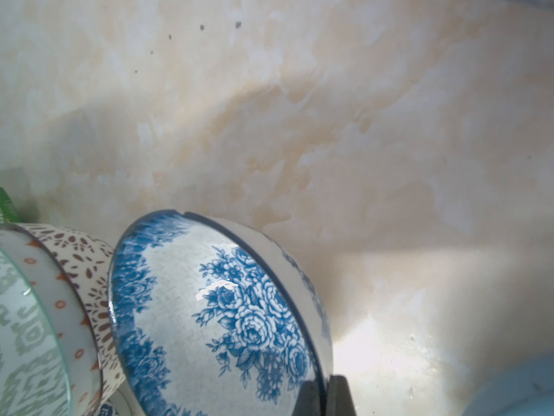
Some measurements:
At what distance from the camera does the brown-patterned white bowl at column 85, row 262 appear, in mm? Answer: About 161 mm.
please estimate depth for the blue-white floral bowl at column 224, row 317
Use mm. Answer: About 141 mm.
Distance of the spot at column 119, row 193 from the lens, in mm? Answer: About 226 mm.
